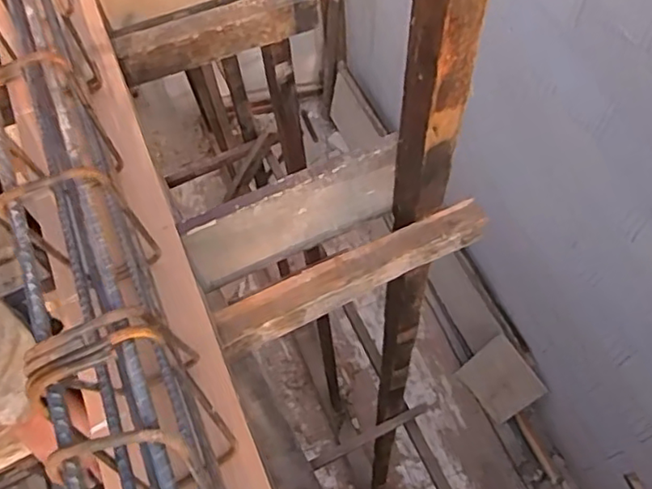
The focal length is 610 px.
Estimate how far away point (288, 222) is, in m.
0.827
